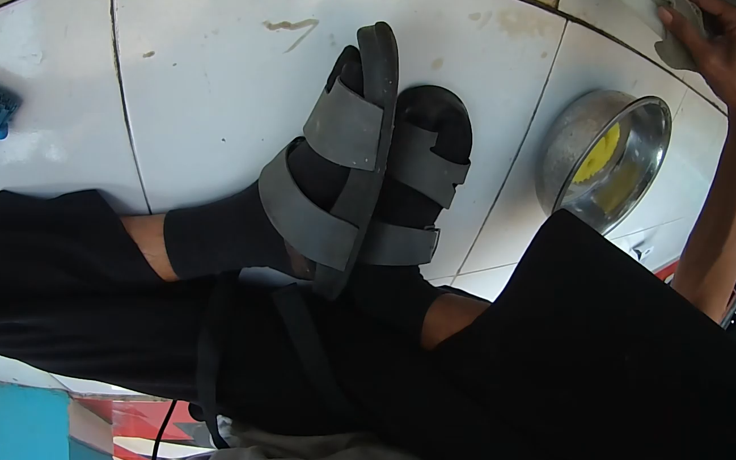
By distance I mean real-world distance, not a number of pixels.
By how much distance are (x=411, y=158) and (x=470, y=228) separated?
222 mm

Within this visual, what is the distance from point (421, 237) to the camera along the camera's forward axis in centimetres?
32.8

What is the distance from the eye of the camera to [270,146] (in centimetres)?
28.3

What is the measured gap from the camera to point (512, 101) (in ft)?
1.06

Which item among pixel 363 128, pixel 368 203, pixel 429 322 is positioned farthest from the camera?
pixel 429 322

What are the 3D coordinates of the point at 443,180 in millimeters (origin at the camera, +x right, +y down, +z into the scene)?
(67, -43, 303)

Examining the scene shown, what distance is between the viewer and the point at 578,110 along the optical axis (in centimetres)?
31.0

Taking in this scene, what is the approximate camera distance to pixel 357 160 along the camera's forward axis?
21.0 centimetres

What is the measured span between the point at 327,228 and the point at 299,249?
0.04 m

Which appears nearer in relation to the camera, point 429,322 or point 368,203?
point 368,203

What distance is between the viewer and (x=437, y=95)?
273 millimetres

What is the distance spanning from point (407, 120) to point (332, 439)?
0.935ft

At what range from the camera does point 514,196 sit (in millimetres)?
420

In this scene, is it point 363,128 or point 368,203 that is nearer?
point 363,128

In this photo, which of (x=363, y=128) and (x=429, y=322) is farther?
(x=429, y=322)

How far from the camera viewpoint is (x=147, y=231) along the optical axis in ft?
0.86

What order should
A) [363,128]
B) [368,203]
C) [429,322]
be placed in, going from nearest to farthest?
[363,128]
[368,203]
[429,322]

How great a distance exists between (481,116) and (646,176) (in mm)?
300

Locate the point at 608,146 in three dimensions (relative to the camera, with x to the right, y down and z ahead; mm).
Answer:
(305, -101, 356)

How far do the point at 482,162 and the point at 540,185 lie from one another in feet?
0.26

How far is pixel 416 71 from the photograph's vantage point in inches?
10.67

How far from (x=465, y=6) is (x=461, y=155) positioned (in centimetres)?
14.2

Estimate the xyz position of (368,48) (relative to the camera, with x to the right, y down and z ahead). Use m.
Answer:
(0.001, -0.097, 0.171)
